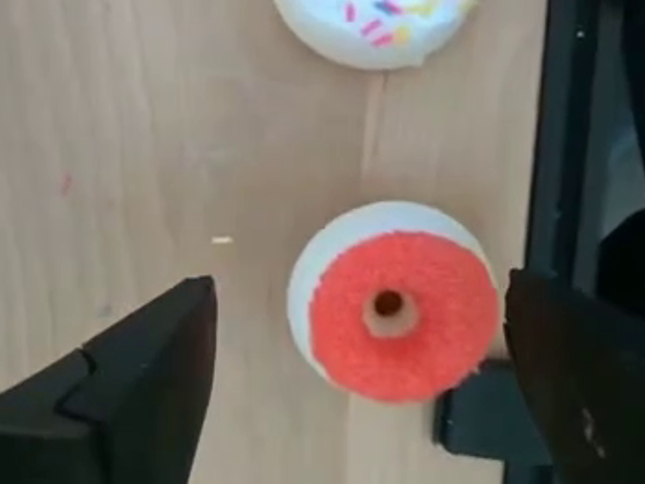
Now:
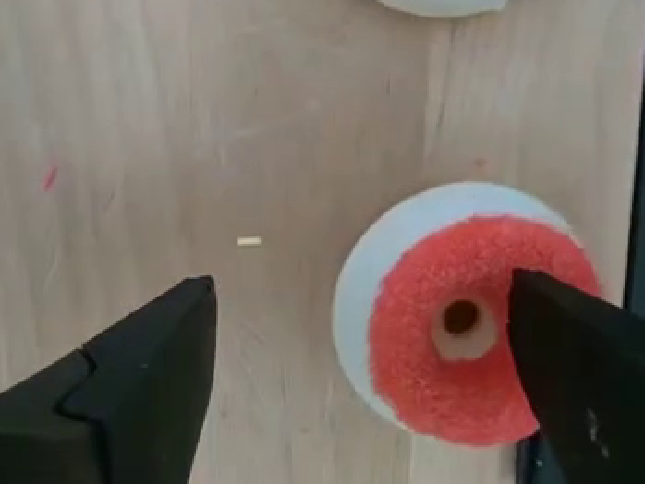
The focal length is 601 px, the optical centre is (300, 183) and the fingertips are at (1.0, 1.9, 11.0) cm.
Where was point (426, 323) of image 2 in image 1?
[357, 308]
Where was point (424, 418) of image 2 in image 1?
[350, 380]
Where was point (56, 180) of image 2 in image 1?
[70, 187]
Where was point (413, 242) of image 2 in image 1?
[348, 247]
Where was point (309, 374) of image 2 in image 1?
[269, 346]
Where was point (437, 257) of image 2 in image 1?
[366, 259]
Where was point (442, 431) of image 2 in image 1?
[364, 391]
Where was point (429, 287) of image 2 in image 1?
[360, 281]
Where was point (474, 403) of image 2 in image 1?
[392, 370]
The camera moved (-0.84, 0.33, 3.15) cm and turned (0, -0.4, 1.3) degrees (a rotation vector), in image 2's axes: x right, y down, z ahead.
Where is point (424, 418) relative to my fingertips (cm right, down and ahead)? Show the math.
In image 1: (350, 380)
Lens distortion: small
With the camera's turn undone = (350, 380) rotated by (0, 0.4, -1.3) degrees = (359, 379)
Parallax in x = 359 - 424 = -65 px
Pixels from centre = 359 - 300 = 59 px
Depth = (focal length * move right - pixels from centre * move ahead) / parallax = (601 * (-0.84) - 59 * 3.15) / (-65) = (-504.84 - 185.85) / (-65) = -690.69 / (-65) = 10.6 cm
Right of the camera = (x - centre x) * depth / focal length = (424 - 300) * 10.6 / 601 = 2.2 cm
Down from the camera = (y - centre y) * depth / focal length = (418 - 183) * 10.6 / 601 = 4.1 cm
Offset = (right, down, depth) - fingertips = (2.2, 4.1, 10.6) - (1.0, 1.9, 11.0) = (1.2, 2.2, -0.4) cm
Would closing now pinch that exact spot? no
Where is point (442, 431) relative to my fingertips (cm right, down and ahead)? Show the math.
In image 1: (364, 391)
Lens distortion: small
With the camera's turn undone = (364, 391) rotated by (0, 0.4, -1.3) degrees = (373, 390)
Parallax in x = 373 - 442 = -69 px
Pixels from centre = 373 - 300 = 73 px
Depth = (focal length * move right - pixels from centre * move ahead) / parallax = (601 * (-0.84) - 73 * 3.15) / (-69) = (-504.84 - 229.95) / (-69) = -734.79 / (-69) = 10.6 cm
Right of the camera = (x - centre x) * depth / focal length = (442 - 300) * 10.6 / 601 = 2.5 cm
Down from the camera = (y - centre y) * depth / focal length = (431 - 183) * 10.6 / 601 = 4.4 cm
Offset = (right, down, depth) - fingertips = (2.5, 4.4, 10.6) - (1.0, 1.9, 11.0) = (1.5, 2.5, -0.4) cm
Would closing now pinch that exact spot? no
